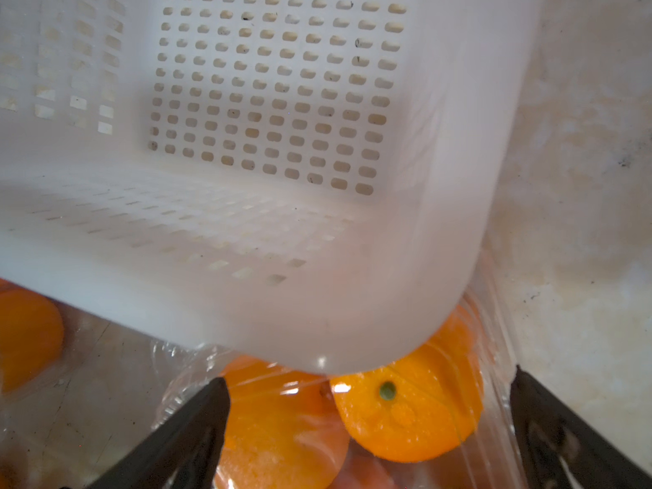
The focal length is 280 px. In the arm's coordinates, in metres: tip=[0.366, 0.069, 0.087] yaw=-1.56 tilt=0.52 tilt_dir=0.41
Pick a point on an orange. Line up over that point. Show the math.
Orange: at (411, 405)
Where the gripper would land: (376, 365)
Error right in the picture ≈ 0.015 m
Error up in the picture ≈ -0.015 m
Picture right, in the arm's axes = (cos(yaw), sin(yaw)) = (cos(-1.56), sin(-1.56)) = (0.011, -1.000)
Picture up, in the arm's axes = (-sin(yaw), cos(yaw)) = (1.000, 0.011)
Move = error right × picture right + error up × picture up = 0.015 × (0.011, -1.000) + (-0.015) × (1.000, 0.011) = (-0.015, -0.015) m
New position = tip + move = (0.366, 0.069) + (-0.015, -0.015) = (0.351, 0.054) m
Length of the move = √((-0.015)² + (-0.015)²) = 0.021 m
Lined up already (within 0.02 m)? 0.021 ≥ 0.02, so no
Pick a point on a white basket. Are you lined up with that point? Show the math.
White basket: at (230, 162)
Where the gripper would land: (376, 365)
Error right in the picture ≈ -0.115 m
Error up in the picture ≈ 0.099 m
Picture right, in the arm's axes = (cos(yaw), sin(yaw)) = (cos(-1.56), sin(-1.56)) = (0.011, -1.000)
Picture up, in the arm's axes = (-sin(yaw), cos(yaw)) = (1.000, 0.011)
Move = error right × picture right + error up × picture up = -0.115 × (0.011, -1.000) + 0.099 × (1.000, 0.011) = (0.098, 0.116) m
New position = tip + move = (0.366, 0.069) + (0.098, 0.116) = (0.464, 0.185) m
Length of the move = √(0.098² + 0.116²) = 0.152 m
Lined up (within 0.02 m)? 0.152 ≥ 0.02, so no
